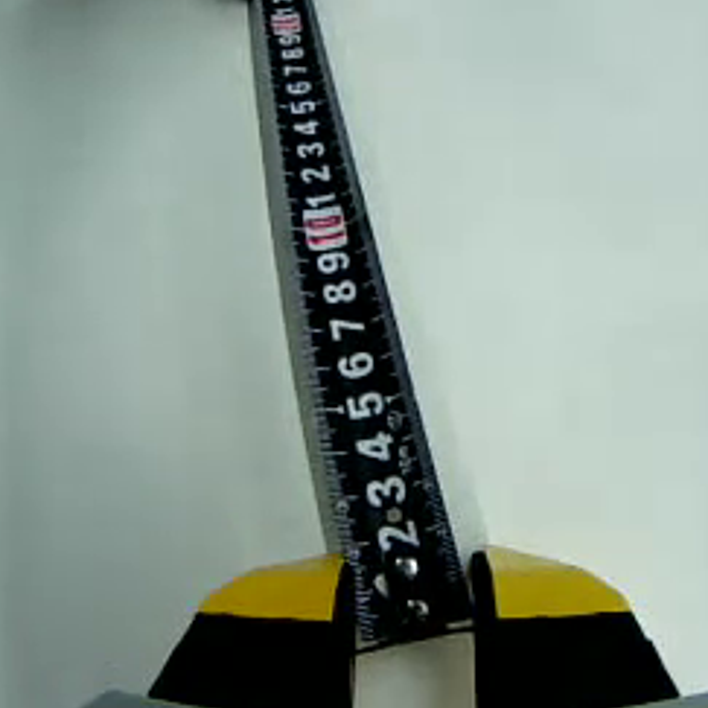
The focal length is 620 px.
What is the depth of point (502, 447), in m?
0.140
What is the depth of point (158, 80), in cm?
22.2
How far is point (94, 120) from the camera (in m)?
0.212
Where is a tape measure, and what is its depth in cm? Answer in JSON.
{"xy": [377, 482], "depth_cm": 13.0}
